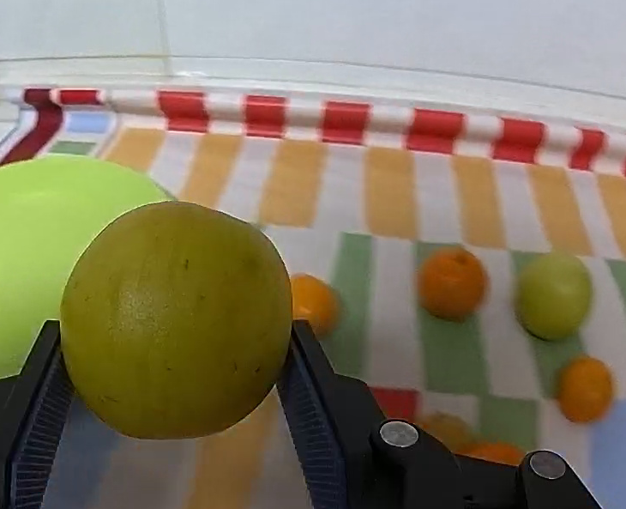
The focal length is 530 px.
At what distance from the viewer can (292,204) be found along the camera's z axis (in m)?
0.370

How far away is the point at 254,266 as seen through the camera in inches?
3.79

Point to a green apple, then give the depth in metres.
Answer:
(551, 294), 0.274 metres

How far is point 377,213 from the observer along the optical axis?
368 millimetres

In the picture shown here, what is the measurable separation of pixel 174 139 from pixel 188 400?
1.217ft

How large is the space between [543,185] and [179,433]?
38.4 centimetres

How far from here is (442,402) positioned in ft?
0.856

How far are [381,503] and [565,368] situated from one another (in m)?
0.241

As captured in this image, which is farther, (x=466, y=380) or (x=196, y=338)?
(x=466, y=380)

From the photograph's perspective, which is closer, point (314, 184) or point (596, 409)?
point (596, 409)

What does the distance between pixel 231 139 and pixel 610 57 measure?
13.28 inches

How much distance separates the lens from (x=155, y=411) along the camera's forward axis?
0.293 feet

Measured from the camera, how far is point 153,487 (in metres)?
0.216

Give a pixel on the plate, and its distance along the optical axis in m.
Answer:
(4, 260), 0.302 m

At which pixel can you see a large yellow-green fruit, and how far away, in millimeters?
(174,342), 87 millimeters

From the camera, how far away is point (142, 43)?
405 mm

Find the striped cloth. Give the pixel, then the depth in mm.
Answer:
(598,217), 376 mm

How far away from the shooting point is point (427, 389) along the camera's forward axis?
0.875 feet

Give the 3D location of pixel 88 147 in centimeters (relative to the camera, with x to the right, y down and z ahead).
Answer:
(-19.0, -9.1, 41.6)

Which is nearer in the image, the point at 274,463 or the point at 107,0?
the point at 274,463

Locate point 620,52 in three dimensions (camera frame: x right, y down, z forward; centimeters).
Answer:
(27.2, -15.2, 37.1)
